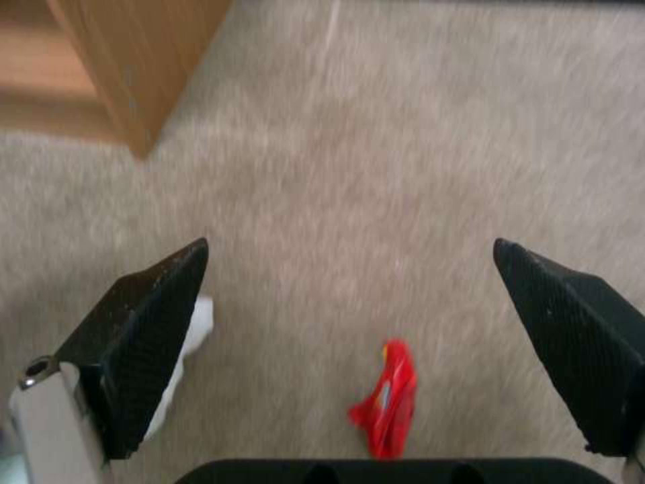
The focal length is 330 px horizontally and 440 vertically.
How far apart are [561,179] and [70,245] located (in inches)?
20.06

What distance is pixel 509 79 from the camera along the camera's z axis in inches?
15.74

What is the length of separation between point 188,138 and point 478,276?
0.35 metres

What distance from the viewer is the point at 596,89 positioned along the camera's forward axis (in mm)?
378

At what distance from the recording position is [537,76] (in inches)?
15.64

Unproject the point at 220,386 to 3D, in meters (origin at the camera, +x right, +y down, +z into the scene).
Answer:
(-0.084, 0.088, 0.267)

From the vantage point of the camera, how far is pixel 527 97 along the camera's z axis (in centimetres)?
38.2

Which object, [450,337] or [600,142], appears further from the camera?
[600,142]

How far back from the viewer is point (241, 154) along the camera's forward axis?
384 millimetres

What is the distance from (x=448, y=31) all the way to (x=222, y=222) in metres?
0.37

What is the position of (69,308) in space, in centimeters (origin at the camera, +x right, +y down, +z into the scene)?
(-24.3, 4.7, 31.1)

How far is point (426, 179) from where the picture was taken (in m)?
0.34

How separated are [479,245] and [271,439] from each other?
8.68 inches

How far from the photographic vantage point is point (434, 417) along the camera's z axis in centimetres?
24.1

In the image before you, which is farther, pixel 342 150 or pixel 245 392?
pixel 342 150

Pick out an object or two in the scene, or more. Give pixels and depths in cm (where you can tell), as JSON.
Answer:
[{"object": "small red scrap", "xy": [385, 398], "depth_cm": 24.3}, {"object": "white scrap", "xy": [192, 337]}]

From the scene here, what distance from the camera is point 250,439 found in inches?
9.78
